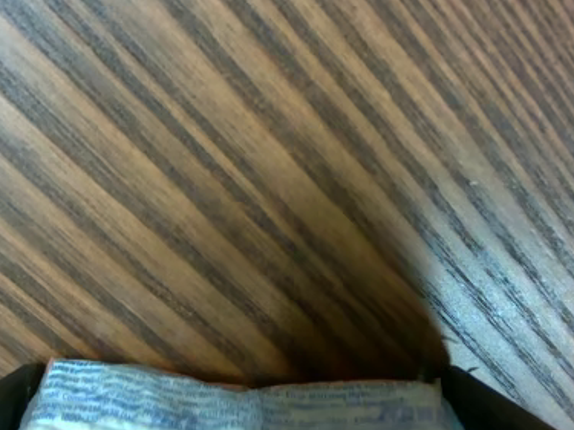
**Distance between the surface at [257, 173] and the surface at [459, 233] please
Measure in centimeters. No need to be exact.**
roughly 4 cm

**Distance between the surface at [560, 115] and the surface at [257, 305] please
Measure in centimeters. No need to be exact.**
roughly 6 cm

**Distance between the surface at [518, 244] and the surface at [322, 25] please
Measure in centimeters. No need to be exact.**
roughly 5 cm

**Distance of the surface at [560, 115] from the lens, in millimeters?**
roughly 84 mm

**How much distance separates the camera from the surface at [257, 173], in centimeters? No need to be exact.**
roughly 8 cm

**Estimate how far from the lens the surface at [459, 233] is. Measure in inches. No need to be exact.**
roughly 4 in

